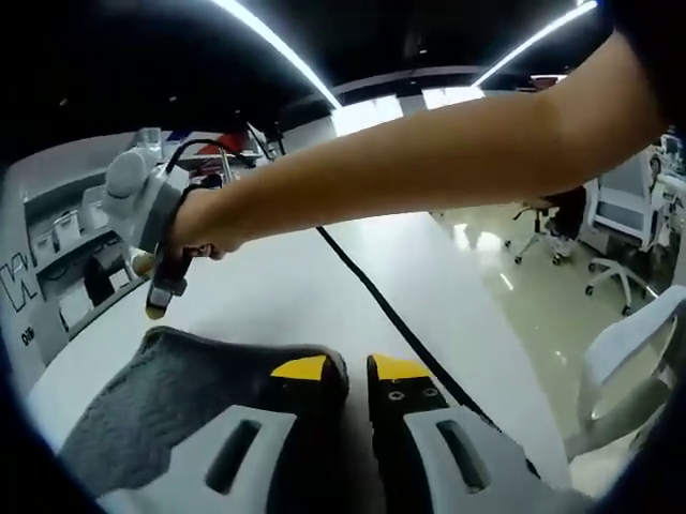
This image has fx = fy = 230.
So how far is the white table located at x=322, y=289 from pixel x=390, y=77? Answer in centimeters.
~492.7 centimeters

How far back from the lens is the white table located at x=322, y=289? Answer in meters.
~0.258 meters

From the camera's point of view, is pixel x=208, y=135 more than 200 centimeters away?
yes

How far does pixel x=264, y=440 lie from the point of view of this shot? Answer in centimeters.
~4.6 centimeters

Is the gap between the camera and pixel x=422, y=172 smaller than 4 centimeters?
no

